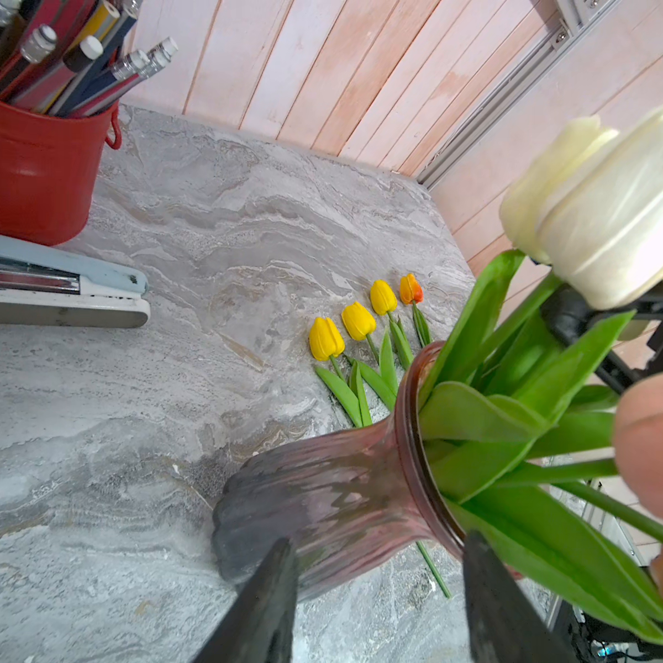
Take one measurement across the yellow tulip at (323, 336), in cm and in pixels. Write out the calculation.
Physical span ≈ 4.3 cm
Opposite edges: (316, 319), (332, 356)
Span in pixels = √((332 − 316)² + (356 − 319)²) = 40 px
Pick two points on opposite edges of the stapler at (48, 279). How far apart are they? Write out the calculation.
Physical span ≈ 5.0 cm
Opposite edges: (46, 324), (50, 247)
Span in pixels = √((50 − 46)² + (324 − 247)²) = 77 px
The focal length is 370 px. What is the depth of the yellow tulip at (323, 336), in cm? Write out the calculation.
Distance from the camera = focal length × physical span / span in pixels = 370 × 4.3 / 40 = 39.8 cm
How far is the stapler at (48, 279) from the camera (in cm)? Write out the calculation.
Distance from the camera = focal length × physical span / span in pixels = 370 × 5.0 / 77 = 24.0 cm
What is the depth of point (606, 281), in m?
0.099
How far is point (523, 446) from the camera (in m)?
0.115
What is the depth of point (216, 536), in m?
0.254
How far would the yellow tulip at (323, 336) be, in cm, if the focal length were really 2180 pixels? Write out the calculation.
Distance from the camera = focal length × physical span / span in pixels = 2180 × 4.3 / 40 = 234.3 cm
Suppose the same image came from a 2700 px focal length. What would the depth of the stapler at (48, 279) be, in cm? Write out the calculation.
Distance from the camera = focal length × physical span / span in pixels = 2700 × 5.0 / 77 = 175.3 cm
